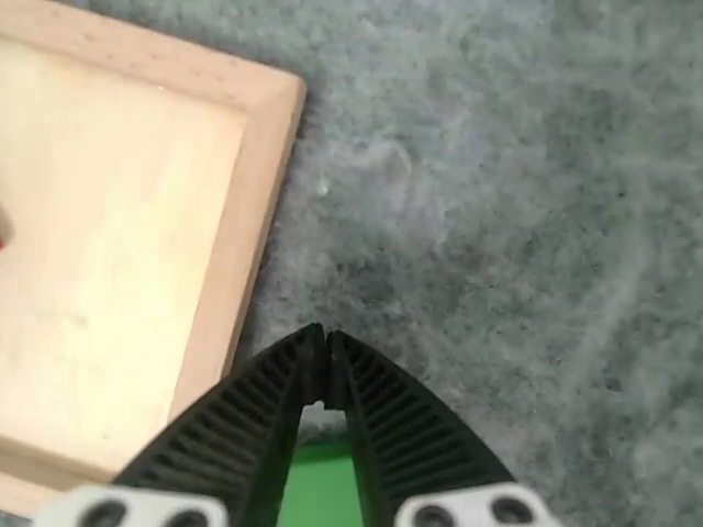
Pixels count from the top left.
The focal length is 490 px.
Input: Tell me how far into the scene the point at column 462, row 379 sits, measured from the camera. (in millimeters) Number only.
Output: 123
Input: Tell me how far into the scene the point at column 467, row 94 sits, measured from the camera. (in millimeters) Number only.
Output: 112
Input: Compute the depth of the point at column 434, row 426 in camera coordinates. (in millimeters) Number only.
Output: 90
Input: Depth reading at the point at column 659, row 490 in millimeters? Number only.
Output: 123
